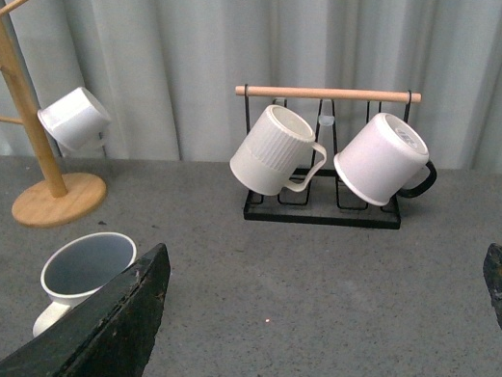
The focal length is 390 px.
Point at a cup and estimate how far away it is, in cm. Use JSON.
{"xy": [269, 155], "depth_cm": 48.2}
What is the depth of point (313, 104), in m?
0.564
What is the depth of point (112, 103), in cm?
65.9
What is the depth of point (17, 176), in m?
0.665
